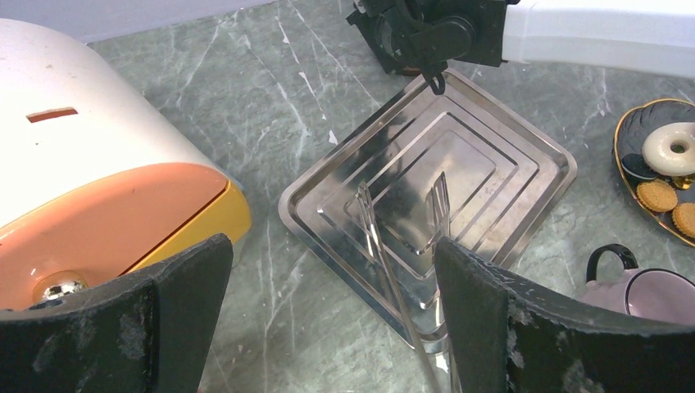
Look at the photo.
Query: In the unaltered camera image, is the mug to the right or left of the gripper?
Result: right
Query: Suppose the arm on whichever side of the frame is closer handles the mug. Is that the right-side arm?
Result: yes
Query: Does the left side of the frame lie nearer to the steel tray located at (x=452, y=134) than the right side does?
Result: no
